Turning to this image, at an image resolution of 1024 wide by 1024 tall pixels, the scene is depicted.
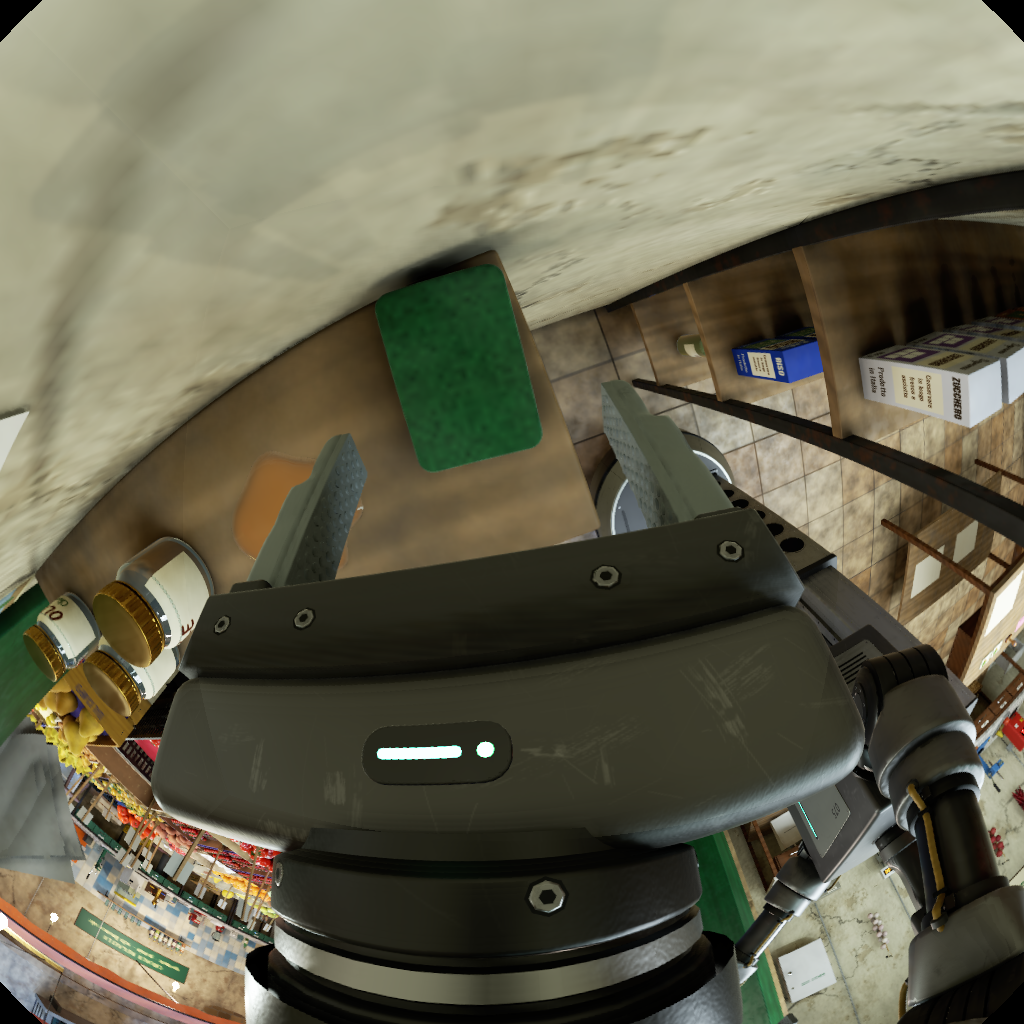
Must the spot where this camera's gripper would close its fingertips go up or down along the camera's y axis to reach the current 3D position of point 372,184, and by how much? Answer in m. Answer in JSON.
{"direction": "up", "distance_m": 0.060}

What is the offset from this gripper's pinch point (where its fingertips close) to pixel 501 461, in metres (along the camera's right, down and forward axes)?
(0.007, 0.001, 0.092)

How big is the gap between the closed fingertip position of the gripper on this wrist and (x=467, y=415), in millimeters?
54

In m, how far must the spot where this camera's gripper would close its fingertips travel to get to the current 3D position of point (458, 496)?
0.10

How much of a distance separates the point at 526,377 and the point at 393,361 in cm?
6.5

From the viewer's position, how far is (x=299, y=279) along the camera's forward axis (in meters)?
0.13

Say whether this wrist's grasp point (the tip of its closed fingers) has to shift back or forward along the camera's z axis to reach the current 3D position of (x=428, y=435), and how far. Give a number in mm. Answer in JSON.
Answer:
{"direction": "forward", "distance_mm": 54}

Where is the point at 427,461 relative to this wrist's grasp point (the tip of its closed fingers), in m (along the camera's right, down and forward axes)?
(-0.030, 0.005, 0.059)

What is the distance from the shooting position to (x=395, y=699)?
5.0cm

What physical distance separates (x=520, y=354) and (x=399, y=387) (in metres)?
0.06

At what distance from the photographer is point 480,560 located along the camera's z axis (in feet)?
0.22

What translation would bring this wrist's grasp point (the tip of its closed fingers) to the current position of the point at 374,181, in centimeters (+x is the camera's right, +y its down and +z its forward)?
(-2.5, -6.0, -6.4)

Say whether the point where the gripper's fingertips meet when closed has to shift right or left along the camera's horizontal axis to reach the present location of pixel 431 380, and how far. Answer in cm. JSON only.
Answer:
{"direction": "left", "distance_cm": 2.6}

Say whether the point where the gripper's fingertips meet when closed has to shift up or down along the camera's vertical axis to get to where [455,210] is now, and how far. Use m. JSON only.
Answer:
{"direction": "up", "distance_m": 0.084}

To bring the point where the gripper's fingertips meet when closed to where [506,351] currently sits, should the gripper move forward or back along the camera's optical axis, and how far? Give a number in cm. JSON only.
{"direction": "forward", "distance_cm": 4.0}

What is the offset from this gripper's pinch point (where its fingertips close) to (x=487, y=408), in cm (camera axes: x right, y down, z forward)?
(0.1, -2.0, 4.9)

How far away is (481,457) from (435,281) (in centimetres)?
9.0

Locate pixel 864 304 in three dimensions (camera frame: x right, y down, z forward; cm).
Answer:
(48.1, -28.3, 37.7)

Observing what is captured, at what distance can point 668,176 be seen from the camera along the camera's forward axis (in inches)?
5.76

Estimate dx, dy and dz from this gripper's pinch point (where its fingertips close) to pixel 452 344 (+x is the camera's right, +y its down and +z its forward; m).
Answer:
(-0.015, -0.049, 0.038)
